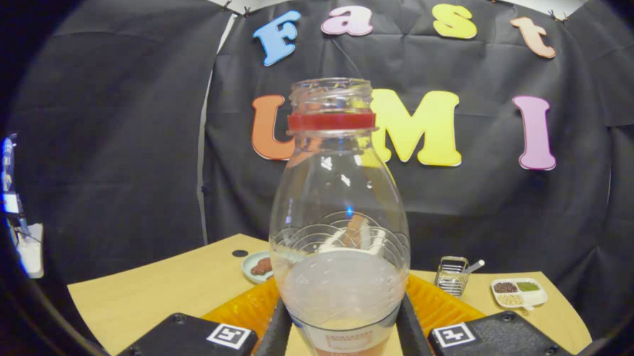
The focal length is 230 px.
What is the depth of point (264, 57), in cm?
98.1
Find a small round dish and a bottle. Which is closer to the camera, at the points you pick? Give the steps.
Small round dish: pixel (251, 260), depth ≈ 62.5 cm
Bottle: pixel (340, 249), depth ≈ 8.3 cm
Comparison: 8.3 < 62.5
Answer: bottle
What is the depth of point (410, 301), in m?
0.101
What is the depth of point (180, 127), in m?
0.929
